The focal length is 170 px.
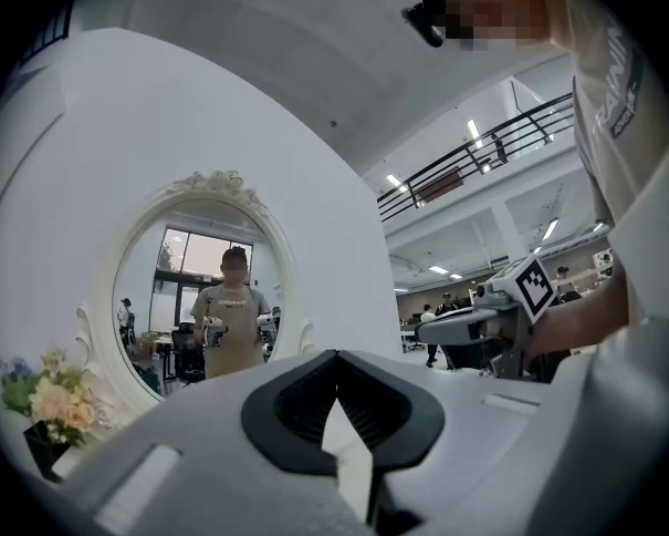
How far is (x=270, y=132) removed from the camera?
0.632 m

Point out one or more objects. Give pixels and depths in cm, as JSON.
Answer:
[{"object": "railed mezzanine", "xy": [470, 155], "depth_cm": 192.8}]

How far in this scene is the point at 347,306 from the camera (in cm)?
66.2

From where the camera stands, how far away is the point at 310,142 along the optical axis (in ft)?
2.719

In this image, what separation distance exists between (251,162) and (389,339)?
101.5 centimetres

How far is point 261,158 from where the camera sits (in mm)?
559

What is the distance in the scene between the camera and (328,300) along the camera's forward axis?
0.602 metres

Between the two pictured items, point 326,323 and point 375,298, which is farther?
point 375,298

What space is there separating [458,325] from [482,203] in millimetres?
2697

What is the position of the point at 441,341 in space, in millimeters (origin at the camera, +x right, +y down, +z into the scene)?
(138, 95, 181)

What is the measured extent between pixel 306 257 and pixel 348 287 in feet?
0.750

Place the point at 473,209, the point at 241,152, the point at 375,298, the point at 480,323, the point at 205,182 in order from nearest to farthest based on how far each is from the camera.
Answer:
the point at 480,323, the point at 205,182, the point at 241,152, the point at 375,298, the point at 473,209

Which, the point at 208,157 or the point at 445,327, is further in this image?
the point at 208,157

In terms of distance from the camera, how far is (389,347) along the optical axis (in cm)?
79.0

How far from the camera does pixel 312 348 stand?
48.8 cm

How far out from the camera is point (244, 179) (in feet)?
1.591

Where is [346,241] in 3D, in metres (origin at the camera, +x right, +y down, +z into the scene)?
(0.057, -0.123, 0.778)

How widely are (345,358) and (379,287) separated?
82.2cm
